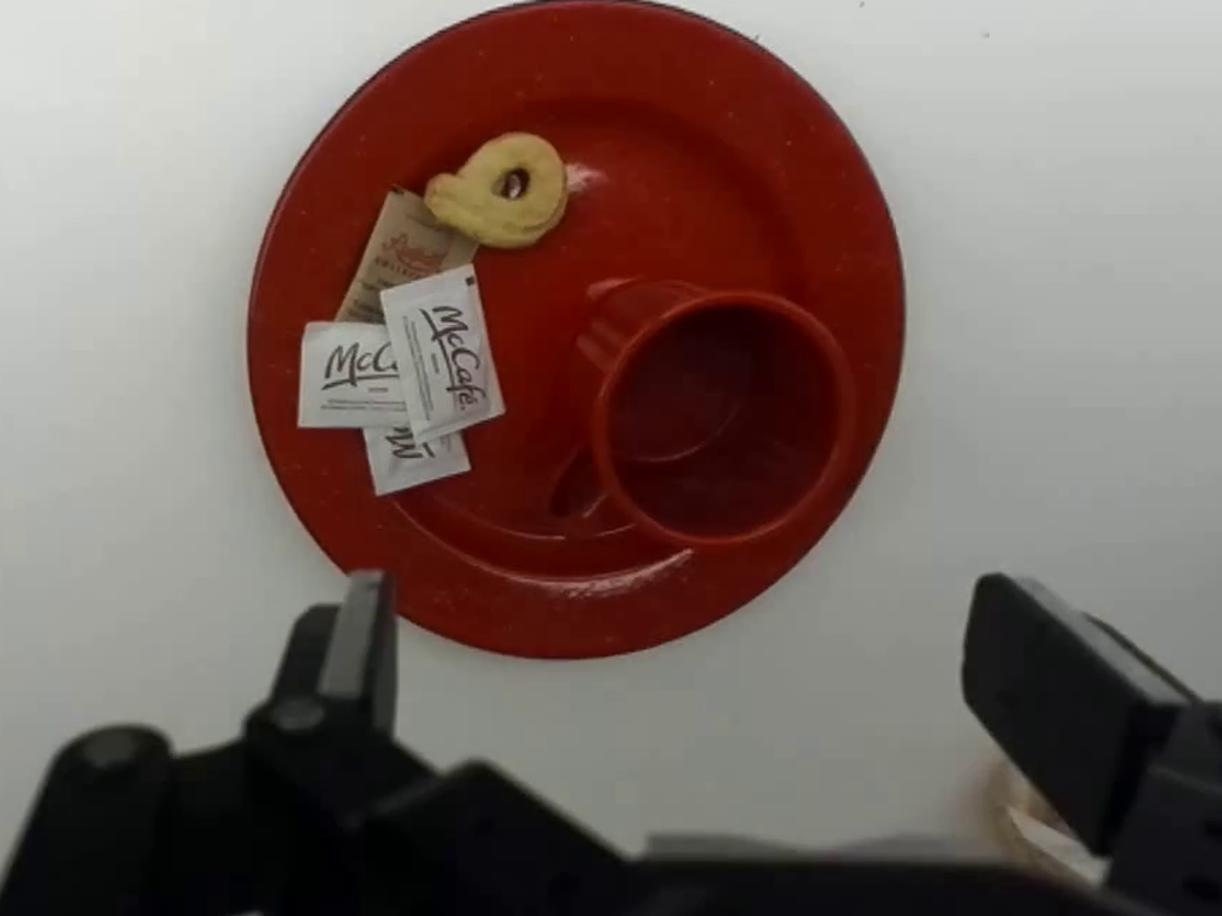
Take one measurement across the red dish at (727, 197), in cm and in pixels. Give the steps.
Real size: about 25.9 cm
Opposite edges: (324, 131), (831, 523)
Size in pixels = sqrt((831 - 324)^2 + (523 - 131)^2) = 641 px
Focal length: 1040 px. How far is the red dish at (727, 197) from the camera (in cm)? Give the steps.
Distance = focal length * real size / size in pixels = 1040 * 25.9 / 641 = 42.0 cm
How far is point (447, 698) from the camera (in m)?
0.472
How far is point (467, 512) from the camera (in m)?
0.441
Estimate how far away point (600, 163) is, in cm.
40.5
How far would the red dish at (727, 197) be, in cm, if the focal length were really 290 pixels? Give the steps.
Distance = focal length * real size / size in pixels = 290 * 25.9 / 641 = 11.7 cm
